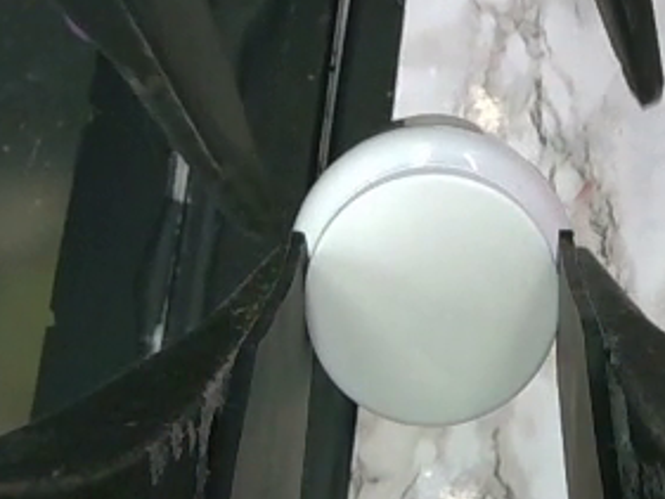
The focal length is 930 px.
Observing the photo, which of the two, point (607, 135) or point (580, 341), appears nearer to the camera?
point (580, 341)

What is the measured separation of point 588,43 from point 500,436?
172 millimetres

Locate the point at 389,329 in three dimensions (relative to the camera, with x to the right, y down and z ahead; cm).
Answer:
(0.9, 1.2, 14.1)

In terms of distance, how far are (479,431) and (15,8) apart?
329mm

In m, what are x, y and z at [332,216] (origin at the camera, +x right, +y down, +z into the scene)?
(0.000, -0.005, 0.143)

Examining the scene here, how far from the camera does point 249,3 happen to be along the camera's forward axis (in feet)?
1.504

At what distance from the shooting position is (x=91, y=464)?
0.073 m

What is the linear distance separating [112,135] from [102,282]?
72 millimetres

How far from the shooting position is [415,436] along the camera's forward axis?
0.399 metres

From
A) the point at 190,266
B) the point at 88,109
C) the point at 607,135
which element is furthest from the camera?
the point at 88,109

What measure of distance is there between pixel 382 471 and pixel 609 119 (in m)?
0.177

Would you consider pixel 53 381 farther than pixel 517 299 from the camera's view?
Yes

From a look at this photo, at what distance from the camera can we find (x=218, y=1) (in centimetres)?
46.4

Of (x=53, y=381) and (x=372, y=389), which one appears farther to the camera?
(x=53, y=381)

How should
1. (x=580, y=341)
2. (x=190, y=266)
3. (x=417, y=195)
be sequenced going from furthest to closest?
(x=190, y=266) → (x=417, y=195) → (x=580, y=341)

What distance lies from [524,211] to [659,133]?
0.266 metres

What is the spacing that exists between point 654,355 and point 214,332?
0.049 meters

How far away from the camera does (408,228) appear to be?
0.138 metres

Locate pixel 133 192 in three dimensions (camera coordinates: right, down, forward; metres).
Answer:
(-0.094, -0.028, 0.466)

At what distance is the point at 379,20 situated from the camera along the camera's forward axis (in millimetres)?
433

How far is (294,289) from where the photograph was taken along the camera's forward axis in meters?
0.130

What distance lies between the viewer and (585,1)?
0.395 meters

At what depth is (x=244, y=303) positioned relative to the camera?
0.401ft
